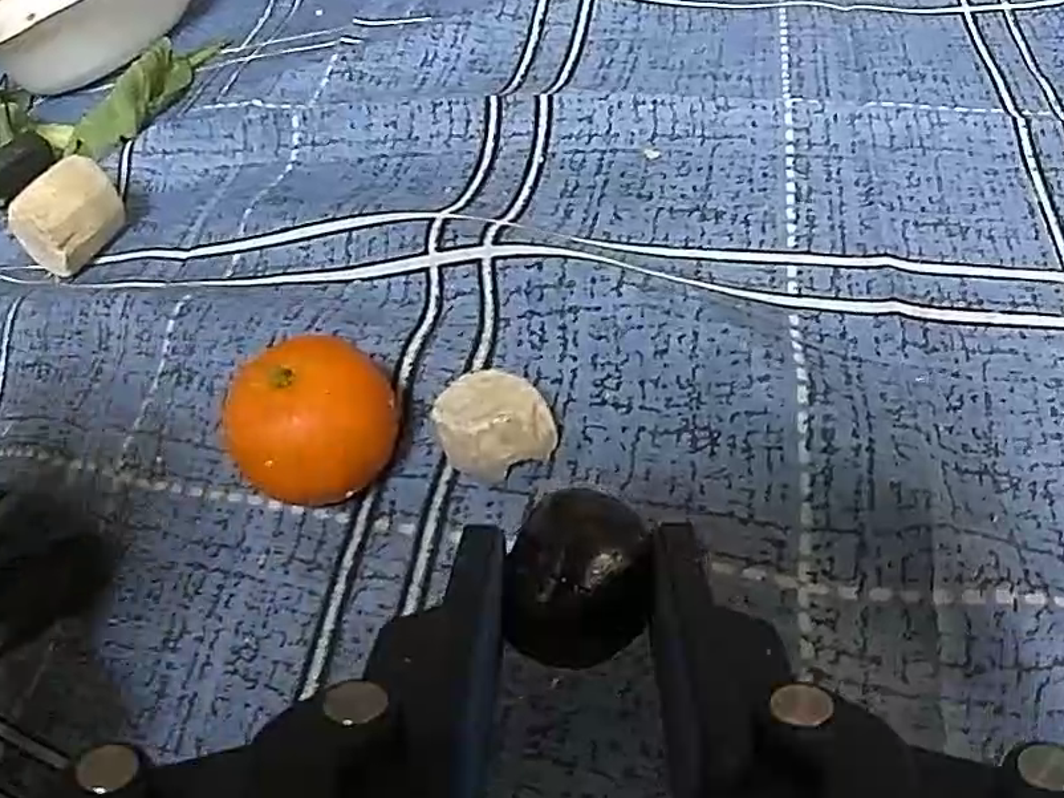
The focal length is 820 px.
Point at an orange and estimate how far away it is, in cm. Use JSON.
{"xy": [311, 420], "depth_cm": 14.8}
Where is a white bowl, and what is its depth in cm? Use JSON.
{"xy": [97, 5], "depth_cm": 31.5}
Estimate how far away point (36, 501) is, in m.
0.154
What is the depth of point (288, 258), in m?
0.219
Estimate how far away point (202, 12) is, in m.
0.380
